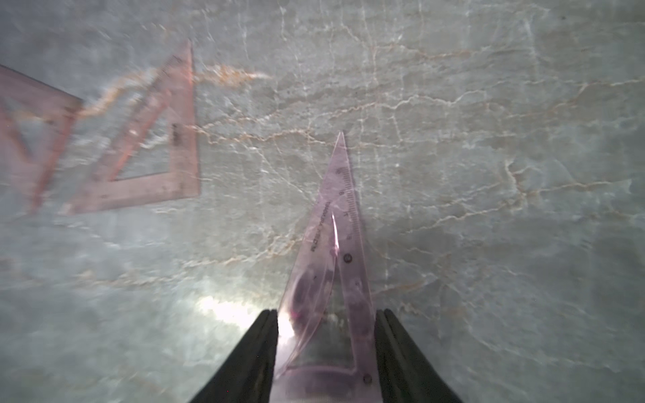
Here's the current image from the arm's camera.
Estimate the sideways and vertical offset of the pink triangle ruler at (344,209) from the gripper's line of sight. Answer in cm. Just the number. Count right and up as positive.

[+1, +3]

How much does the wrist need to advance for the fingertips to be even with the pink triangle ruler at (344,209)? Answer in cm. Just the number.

4

